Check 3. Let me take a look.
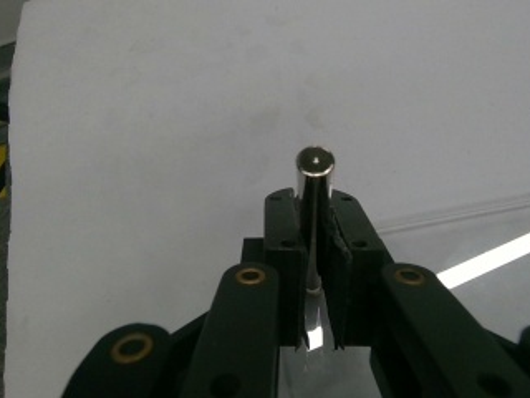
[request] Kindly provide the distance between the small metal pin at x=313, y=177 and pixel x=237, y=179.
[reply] Estimated: 68 mm.
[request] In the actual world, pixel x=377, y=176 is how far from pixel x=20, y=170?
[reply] I get 150 mm.
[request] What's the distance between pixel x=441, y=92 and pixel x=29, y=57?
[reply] Straight line: 211 mm.
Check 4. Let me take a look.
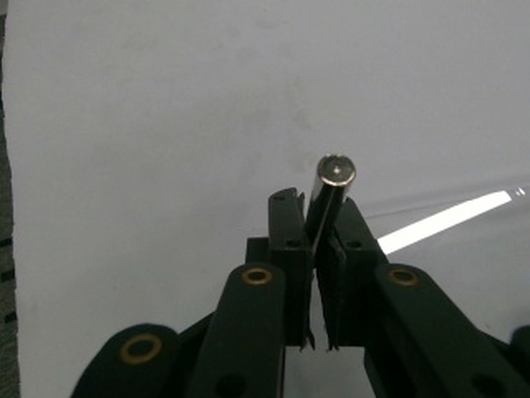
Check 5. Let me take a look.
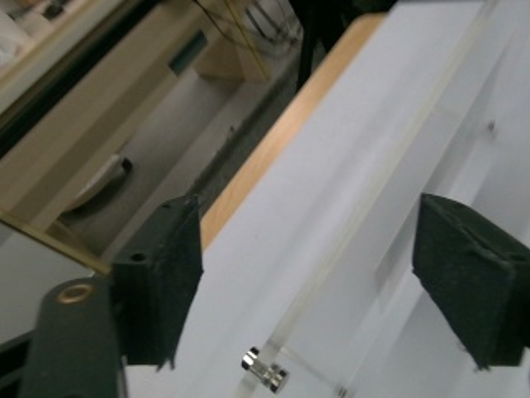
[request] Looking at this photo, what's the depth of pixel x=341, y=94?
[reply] Roughly 524 mm from the viewpoint.
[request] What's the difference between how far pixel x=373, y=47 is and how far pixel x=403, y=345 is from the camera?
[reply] Close to 251 mm.
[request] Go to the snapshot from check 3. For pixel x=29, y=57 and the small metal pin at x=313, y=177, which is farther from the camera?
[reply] I think pixel x=29, y=57.
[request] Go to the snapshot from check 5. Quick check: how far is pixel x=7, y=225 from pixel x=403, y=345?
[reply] It's about 1305 mm.
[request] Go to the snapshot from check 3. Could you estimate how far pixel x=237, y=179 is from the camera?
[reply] 142 mm or so.
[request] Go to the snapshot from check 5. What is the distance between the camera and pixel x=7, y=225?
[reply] Depth: 1184 mm.
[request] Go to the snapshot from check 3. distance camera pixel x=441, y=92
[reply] Close to 153 mm.
